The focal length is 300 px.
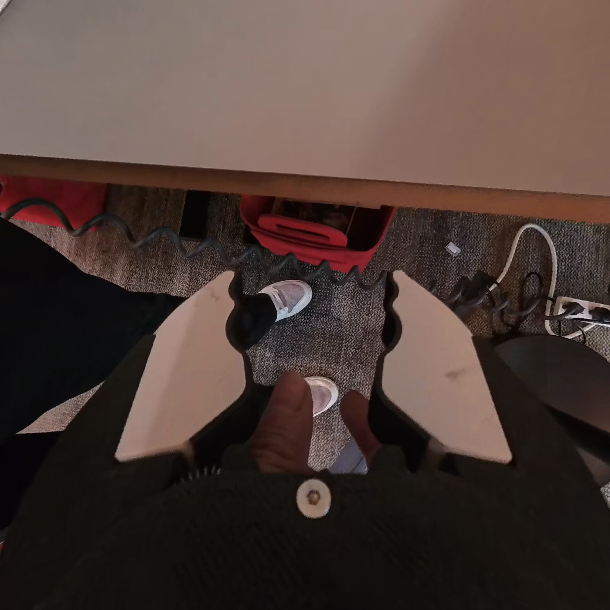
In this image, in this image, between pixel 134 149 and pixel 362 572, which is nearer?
pixel 362 572

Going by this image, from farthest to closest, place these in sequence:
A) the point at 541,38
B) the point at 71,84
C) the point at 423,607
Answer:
the point at 71,84
the point at 541,38
the point at 423,607

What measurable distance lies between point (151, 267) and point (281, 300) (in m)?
0.45

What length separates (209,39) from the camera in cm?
16.3

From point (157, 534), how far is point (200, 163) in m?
0.16

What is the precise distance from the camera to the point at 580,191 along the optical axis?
5.17 inches

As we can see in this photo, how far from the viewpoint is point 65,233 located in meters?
0.97

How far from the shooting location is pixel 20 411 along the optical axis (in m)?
0.26

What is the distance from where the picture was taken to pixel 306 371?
85.2 centimetres

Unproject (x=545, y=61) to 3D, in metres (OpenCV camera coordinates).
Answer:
(0.117, -0.119, 0.135)

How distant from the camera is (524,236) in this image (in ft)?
2.52

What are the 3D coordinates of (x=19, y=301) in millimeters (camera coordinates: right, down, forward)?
(-235, -4, 253)

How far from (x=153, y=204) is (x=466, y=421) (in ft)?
3.53

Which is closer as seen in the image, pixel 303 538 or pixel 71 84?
pixel 303 538

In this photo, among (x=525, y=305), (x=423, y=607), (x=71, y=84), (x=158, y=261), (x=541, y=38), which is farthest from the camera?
(x=158, y=261)

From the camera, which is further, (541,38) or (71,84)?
(71,84)

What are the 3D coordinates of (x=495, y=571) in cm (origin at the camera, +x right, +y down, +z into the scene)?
(2.7, 3.8, 4.4)

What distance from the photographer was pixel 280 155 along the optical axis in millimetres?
154

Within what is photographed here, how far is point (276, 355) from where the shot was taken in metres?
0.87

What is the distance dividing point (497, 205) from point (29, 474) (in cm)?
40.2

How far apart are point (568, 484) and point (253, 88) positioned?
199 mm

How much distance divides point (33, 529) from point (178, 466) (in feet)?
0.07

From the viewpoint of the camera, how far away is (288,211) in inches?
31.21
